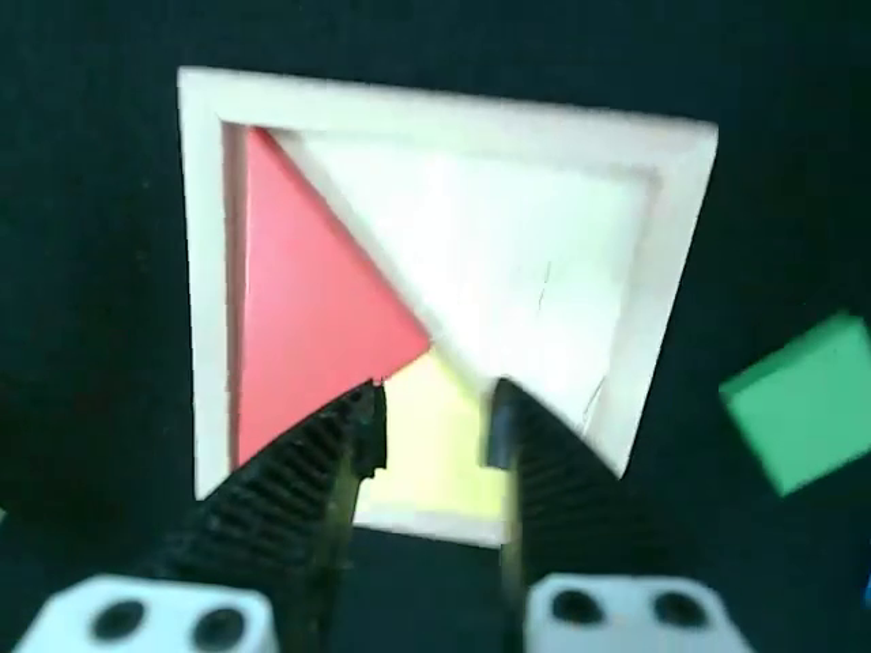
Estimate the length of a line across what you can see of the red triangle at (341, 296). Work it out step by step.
Physical size: about 4.4 cm
Endpoints: (237, 296), (398, 297)
Size in pixels = sqrt((398 - 237)^2 + (297 - 296)^2) = 161 px
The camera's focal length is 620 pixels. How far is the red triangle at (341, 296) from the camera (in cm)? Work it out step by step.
Depth = focal length * physical size / size in pixels = 620 * 4.4 / 161 = 16.9 cm
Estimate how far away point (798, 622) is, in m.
0.204
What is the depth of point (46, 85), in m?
0.151
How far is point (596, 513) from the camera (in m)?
0.094
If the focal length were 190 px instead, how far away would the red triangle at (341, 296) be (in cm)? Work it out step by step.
Depth = focal length * physical size / size in pixels = 190 * 4.4 / 161 = 5.2 cm
